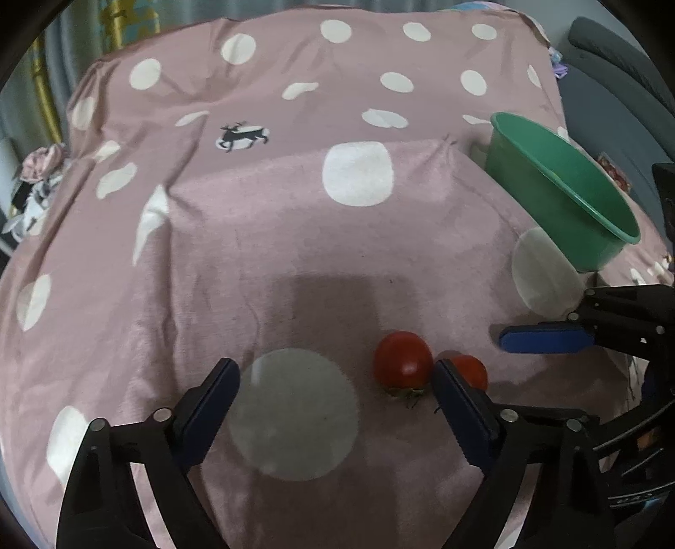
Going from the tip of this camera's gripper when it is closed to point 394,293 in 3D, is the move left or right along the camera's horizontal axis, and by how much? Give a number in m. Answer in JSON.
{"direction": "right", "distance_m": 0.037}

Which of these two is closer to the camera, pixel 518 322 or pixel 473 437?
pixel 473 437

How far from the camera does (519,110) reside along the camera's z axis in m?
0.388

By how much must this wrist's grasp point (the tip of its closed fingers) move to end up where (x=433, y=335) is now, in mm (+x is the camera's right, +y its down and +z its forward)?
(58, -7, 14)

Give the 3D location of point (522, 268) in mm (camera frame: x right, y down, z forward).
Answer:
(139, -15, 156)

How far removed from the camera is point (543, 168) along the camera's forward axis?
0.424 feet

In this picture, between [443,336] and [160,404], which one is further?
[443,336]

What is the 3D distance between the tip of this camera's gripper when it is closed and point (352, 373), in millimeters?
14

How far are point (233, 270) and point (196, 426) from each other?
4.51 inches

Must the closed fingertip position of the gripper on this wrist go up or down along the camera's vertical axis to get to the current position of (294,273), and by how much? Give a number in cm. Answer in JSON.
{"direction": "up", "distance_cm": 4.5}

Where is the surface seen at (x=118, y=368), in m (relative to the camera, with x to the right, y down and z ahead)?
(-0.141, 0.052, 0.120)

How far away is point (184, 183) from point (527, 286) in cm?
27.8

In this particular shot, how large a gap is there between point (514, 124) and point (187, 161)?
38.3 cm

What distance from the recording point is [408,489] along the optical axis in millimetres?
96

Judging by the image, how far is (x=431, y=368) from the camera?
115mm

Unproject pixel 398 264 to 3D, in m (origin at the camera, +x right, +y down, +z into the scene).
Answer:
(0.043, -0.016, 0.173)

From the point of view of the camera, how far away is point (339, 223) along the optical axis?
0.193 meters

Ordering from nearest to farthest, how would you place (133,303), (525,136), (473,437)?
(473,437), (133,303), (525,136)

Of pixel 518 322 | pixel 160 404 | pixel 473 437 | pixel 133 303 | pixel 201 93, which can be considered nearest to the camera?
pixel 473 437

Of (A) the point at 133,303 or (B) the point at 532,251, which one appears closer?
(A) the point at 133,303

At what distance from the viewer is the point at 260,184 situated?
189 millimetres

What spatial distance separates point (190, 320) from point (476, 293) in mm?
182

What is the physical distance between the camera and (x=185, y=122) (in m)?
0.319

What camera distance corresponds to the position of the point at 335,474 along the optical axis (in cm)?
10.2

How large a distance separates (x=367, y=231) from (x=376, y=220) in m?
0.015

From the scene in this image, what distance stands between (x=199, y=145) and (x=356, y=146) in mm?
207

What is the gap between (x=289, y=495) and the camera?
3.71 inches
